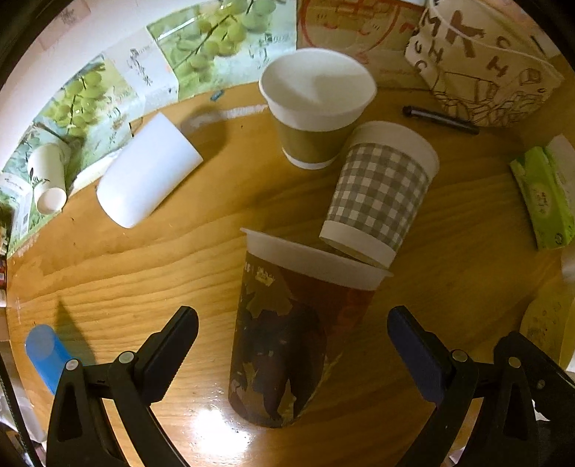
So is the wooden table near 124,270 further from the camera than 15 in, would you say? (yes/no)
No.
How distant is the wooden table near 124,270 from the brown-banded cup near 316,111? Use inches.
Roughly 8.4 in.
Now find how far the grey checked cup near 379,192 is from pixel 174,400. Use inches.
Somewhere around 9.6 in.
Would you say the dark brown printed cup near 286,329 or the brown-banded cup near 316,111 is farther from the camera?
The brown-banded cup is more distant.
